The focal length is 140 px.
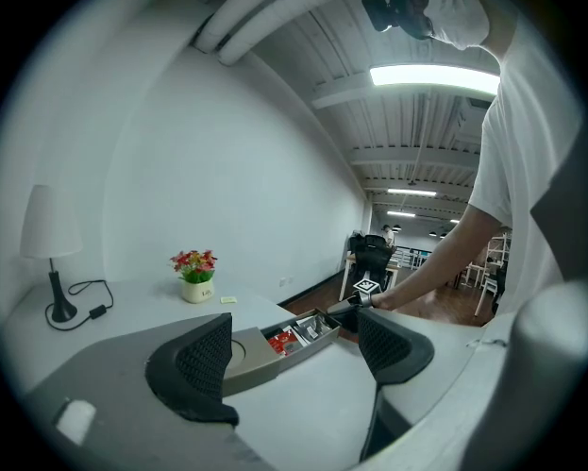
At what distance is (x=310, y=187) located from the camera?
5.921ft

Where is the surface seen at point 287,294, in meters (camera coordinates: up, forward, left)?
(-0.792, 1.806, 0.088)

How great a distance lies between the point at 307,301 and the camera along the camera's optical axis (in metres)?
2.055

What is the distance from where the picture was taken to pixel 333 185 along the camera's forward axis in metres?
2.299

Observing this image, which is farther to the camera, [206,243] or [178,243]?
[206,243]

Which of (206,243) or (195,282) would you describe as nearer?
(195,282)

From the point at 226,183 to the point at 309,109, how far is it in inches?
52.47

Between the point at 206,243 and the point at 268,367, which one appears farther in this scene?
the point at 206,243

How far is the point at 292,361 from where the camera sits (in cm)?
27.2

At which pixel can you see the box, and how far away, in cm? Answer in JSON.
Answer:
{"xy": [243, 359], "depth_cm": 22.0}

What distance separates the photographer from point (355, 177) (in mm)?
2937

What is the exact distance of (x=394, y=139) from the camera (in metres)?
1.838

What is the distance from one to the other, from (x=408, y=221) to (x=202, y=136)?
561.0cm

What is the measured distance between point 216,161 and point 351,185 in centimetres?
286.2

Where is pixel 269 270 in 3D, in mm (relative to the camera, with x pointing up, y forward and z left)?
(-371, 1472, 260)

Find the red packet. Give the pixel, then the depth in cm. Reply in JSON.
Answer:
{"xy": [283, 343], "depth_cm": 32.6}

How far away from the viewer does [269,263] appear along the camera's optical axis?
1.463 m

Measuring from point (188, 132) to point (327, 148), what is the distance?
1.861m

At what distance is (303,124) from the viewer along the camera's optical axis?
1.454 m

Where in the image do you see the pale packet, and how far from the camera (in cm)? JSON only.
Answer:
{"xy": [313, 326], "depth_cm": 39.8}
